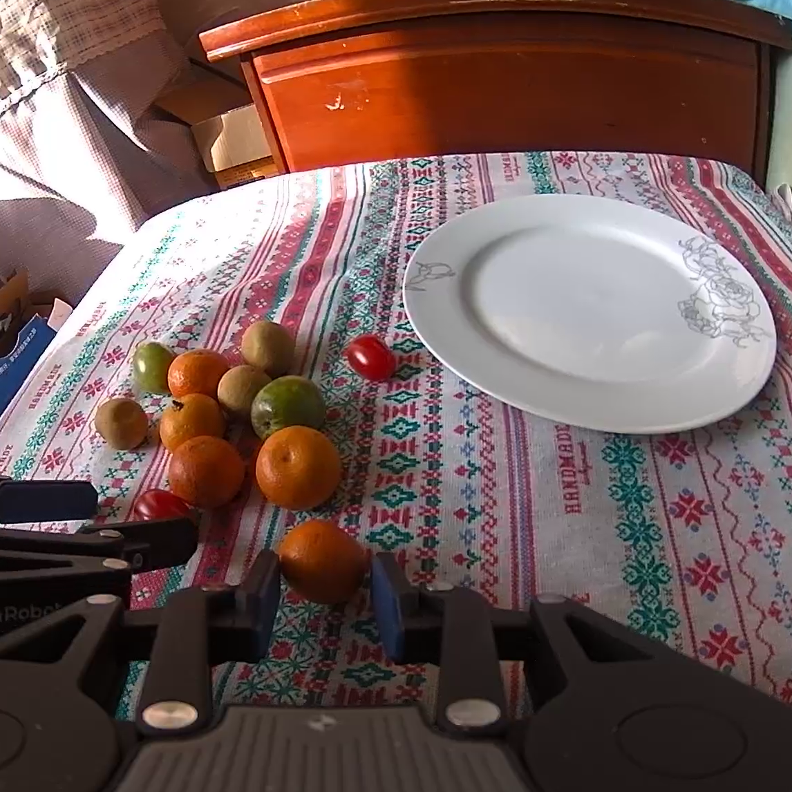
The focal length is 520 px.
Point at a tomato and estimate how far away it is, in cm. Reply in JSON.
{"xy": [368, 354], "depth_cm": 23.8}
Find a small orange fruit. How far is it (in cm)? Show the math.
Position in the image: (206, 469)
Edge pixels: (169, 462), (243, 481)
Size in the image = sqrt((243 - 169)**2 + (481 - 462)**2) = 76 px
Real size ~ 3.2 cm
Distance = focal length * real size / size in the image = 520 * 3.2 / 76 = 21.9 cm
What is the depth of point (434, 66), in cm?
31.7
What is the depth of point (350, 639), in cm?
16.5
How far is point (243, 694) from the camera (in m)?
0.160
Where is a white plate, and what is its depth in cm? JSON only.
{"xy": [598, 314], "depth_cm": 22.8}
